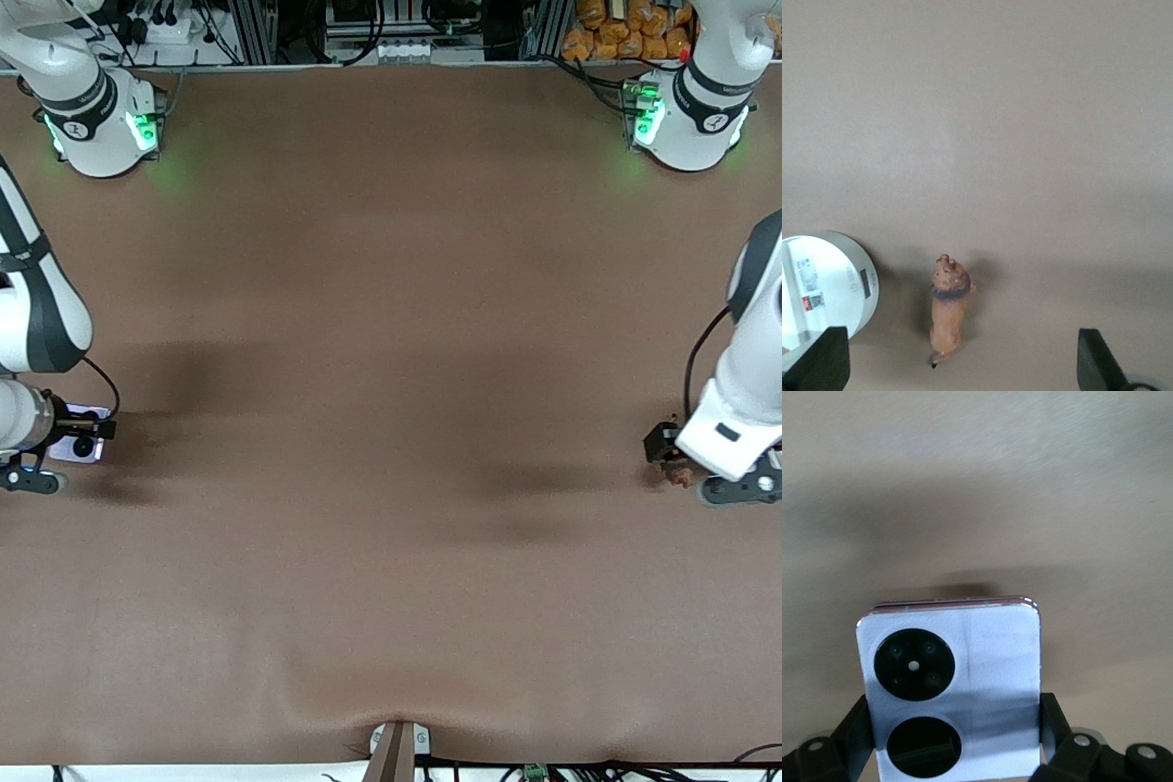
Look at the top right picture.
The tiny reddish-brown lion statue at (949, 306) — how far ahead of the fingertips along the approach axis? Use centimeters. 16.4 cm along the approach axis.
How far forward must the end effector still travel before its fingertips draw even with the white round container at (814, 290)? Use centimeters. 20.4 cm more.
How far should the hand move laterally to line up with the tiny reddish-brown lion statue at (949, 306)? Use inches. 0.9 in left, more or less.
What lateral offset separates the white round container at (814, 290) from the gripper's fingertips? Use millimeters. Looks like 156 mm left.
